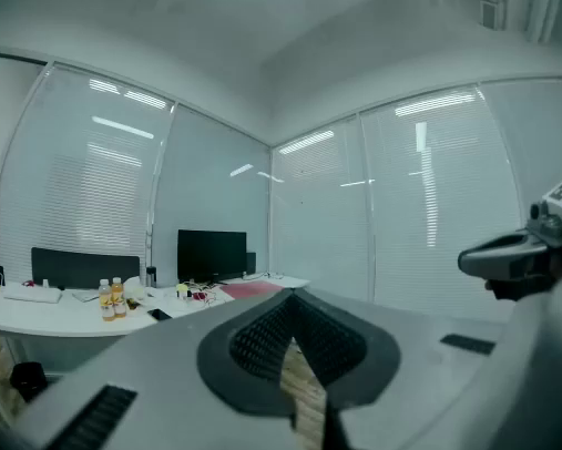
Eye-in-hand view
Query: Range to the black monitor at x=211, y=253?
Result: 1.4 meters.
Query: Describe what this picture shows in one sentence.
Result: A wide-angle view of an office with glass walls and blinds, where monitors, bottles and clutter sit on a white desk, with gripper parts in the foreground.
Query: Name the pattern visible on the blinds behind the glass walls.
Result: Thin horizontal stripes
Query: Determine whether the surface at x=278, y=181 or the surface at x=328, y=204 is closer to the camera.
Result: The surface at x=328, y=204.
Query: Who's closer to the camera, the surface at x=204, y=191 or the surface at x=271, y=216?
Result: The surface at x=204, y=191.
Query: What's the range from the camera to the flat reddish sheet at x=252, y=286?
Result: 1.4 meters.
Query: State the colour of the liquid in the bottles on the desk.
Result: The liquid in the bottles is orange-yellow.
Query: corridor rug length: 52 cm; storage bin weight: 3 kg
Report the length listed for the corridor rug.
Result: 52 cm
